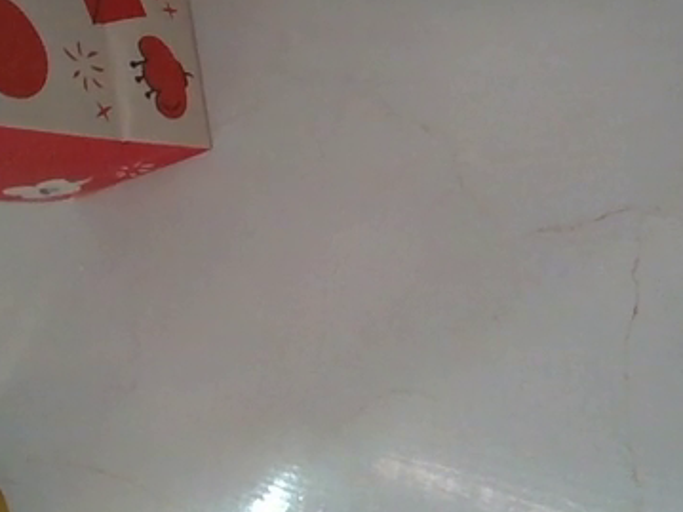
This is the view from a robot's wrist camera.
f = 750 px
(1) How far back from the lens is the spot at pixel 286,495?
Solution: Around 345 mm.
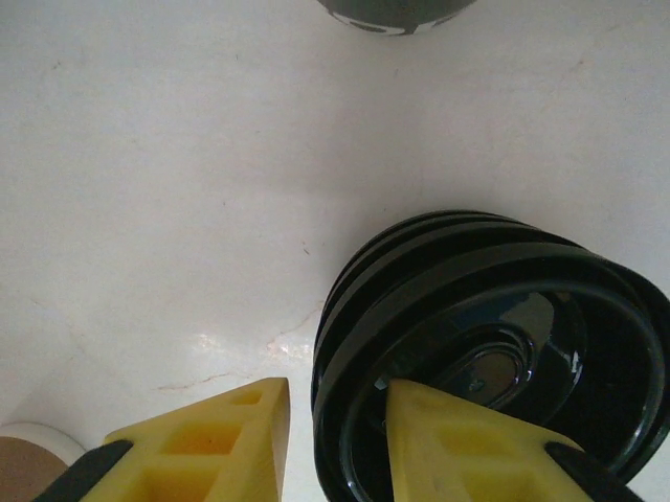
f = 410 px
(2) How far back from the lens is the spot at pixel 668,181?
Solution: Around 132 mm.
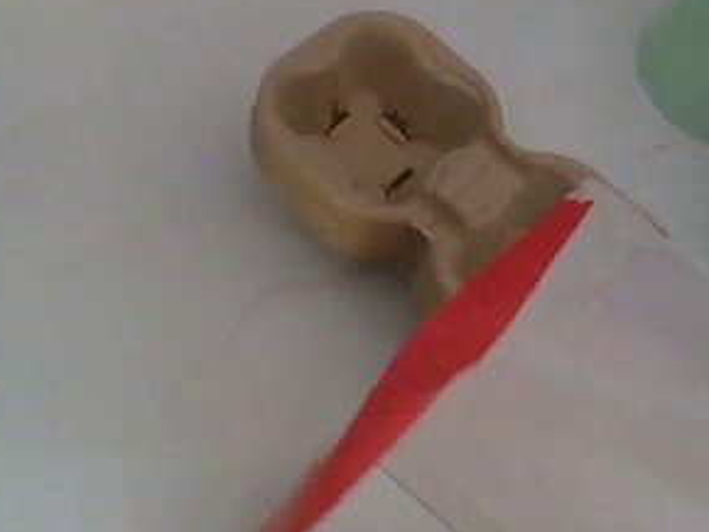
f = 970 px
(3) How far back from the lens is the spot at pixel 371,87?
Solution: Around 491 mm.
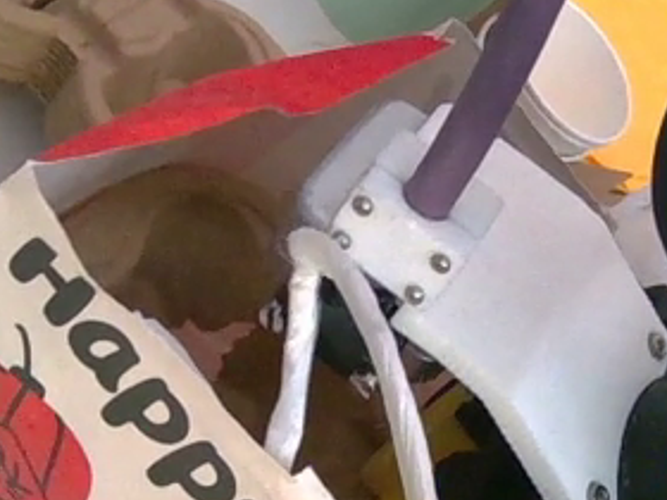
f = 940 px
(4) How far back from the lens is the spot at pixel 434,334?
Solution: Around 151 mm.
